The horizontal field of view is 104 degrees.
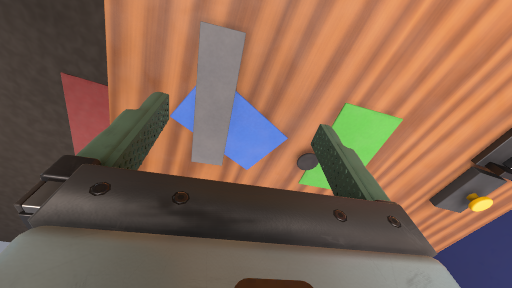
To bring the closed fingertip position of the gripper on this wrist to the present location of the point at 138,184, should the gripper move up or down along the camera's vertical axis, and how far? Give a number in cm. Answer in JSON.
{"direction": "down", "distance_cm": 2.9}

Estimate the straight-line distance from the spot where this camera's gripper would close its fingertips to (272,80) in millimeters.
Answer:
184

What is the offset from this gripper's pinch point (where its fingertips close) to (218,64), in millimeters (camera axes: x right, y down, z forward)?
(-47, -97, 138)

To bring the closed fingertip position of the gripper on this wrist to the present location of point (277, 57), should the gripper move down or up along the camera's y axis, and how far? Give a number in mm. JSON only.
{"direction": "up", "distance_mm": 109}

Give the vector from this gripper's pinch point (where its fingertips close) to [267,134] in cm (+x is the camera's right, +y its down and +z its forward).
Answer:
(2.8, 0.0, 21.6)

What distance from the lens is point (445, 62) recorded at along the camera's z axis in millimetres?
311

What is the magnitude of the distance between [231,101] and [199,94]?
1.98 inches

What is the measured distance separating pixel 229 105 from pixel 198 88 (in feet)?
0.175

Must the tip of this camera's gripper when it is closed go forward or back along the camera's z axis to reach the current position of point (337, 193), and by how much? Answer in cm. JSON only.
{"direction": "back", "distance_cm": 3.3}

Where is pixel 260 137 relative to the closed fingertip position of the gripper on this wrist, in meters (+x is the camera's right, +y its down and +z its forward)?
(0.015, 0.005, 0.219)

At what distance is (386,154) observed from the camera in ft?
1.363

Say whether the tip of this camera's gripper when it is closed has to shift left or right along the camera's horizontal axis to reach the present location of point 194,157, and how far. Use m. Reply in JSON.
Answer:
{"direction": "left", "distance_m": 0.110}

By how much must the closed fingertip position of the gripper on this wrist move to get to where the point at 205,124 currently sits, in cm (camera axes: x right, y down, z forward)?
(-7.9, -1.6, 19.4)

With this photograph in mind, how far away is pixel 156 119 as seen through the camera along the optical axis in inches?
4.62

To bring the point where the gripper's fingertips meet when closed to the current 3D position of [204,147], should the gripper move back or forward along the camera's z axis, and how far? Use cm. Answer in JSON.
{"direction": "forward", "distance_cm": 22.2}

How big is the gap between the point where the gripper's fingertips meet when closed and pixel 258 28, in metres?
0.183

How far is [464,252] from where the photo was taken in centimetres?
146.0

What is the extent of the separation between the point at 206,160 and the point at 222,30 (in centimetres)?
22.7

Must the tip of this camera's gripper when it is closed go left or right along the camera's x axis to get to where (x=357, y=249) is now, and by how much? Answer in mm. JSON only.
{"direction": "right", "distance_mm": 36}

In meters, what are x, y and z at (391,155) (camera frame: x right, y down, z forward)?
(0.280, 0.024, 0.418)
